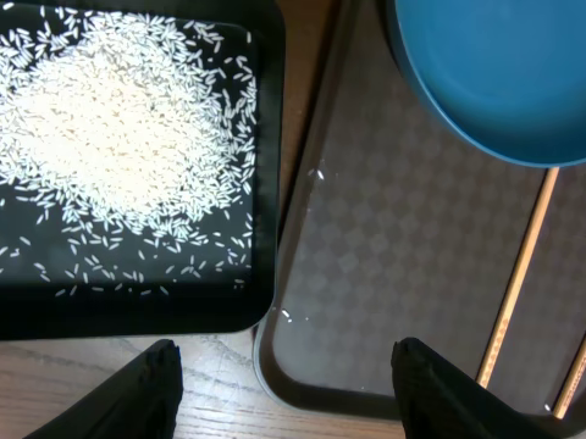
Please tell me the depth of the spot at pixel (432,290) as seen from the camera. In cm, please.
About 28.8 cm.
How much extra depth does the spot at pixel (407,329) have over the spot at pixel (6,290) in cm?
It's 6.0 cm farther away.
Find out if the spot at pixel (133,61) is farther than 47 cm from the camera
Answer yes or no.
no
What's the z-distance of the spot at pixel (206,149) from the camera in cm?
I'd estimate 23.9 cm.
